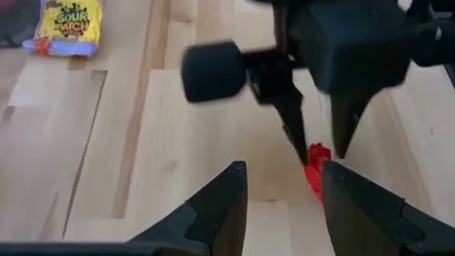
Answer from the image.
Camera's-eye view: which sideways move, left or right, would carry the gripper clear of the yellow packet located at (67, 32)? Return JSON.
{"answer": "right"}
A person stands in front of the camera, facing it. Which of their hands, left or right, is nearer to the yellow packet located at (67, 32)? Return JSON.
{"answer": "right"}
